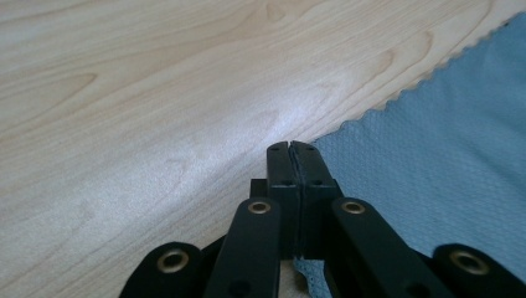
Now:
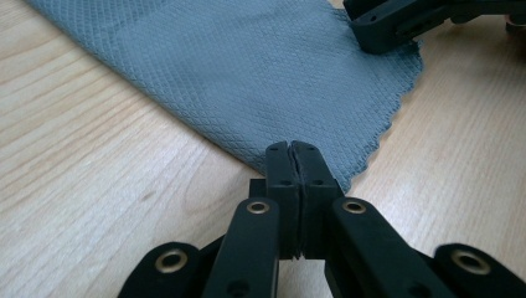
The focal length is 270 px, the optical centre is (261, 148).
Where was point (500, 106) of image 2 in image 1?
out of view
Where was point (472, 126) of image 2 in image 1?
out of view
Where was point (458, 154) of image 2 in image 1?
out of view
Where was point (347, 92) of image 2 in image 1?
out of view
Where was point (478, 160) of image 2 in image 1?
out of view
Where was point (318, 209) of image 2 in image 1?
on the gripper
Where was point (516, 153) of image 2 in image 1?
out of view
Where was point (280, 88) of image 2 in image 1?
out of view
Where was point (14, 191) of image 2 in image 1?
out of view
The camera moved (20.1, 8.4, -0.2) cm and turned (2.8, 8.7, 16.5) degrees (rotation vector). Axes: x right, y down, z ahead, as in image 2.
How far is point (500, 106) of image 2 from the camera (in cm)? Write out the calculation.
Match in image 1: out of view, so can't triangulate
Depth ≈ 15.0 cm
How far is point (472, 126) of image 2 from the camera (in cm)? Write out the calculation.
Match in image 1: out of view, so can't triangulate
Depth ≈ 13.9 cm
